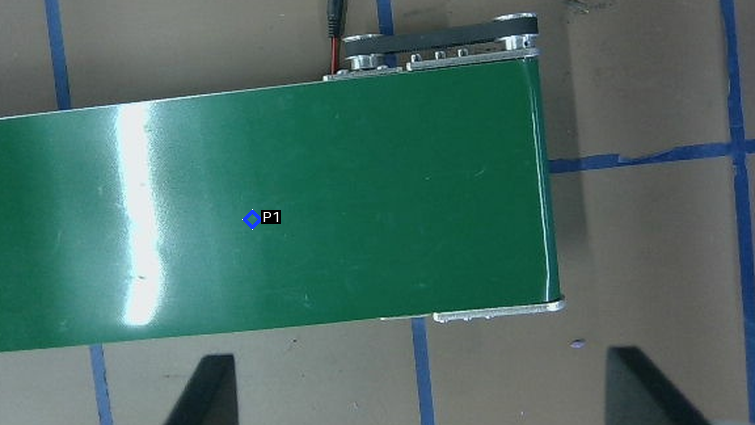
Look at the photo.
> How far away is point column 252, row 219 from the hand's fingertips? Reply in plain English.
Right now, point column 252, row 219 is 24.0 cm from the gripper tips.
